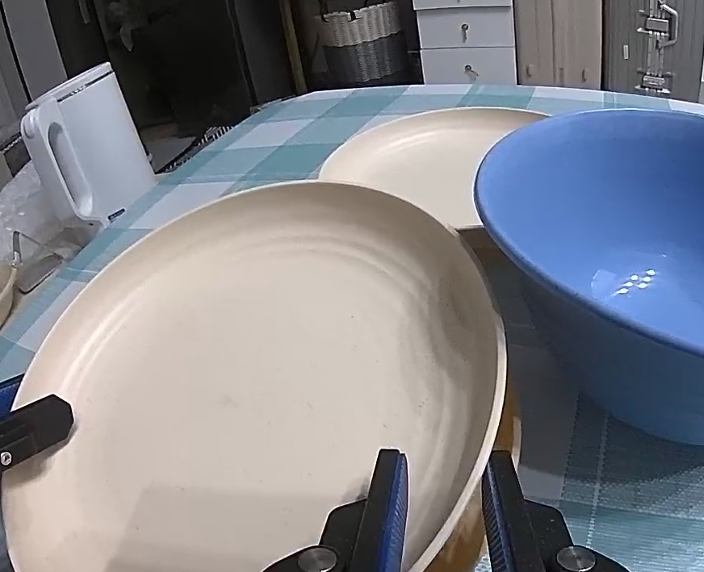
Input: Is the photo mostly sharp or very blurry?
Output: Mostly sharp
Input: Where along the depth axis is the spot at (305,323), counting from the camera? (in inches)
Output: approx. 8.4 in
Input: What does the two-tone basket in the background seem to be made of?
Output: It seems to be made of a woven material, such as wicker or cord.
Input: I want to know how far the large cream plate seen at (257,368) is from the camera. (in inches)
Output: approx. 8.1 in
Input: Along the viewing direction, how far away is the spot at (543,284)? (in inches)
Output: approx. 4.7 in
Input: Find the distance between the spot at (108,106) and the camera. (in inches)
Output: approx. 22.1 in
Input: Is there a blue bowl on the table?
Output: Yes, there is a blue bowl on the right side of the table.
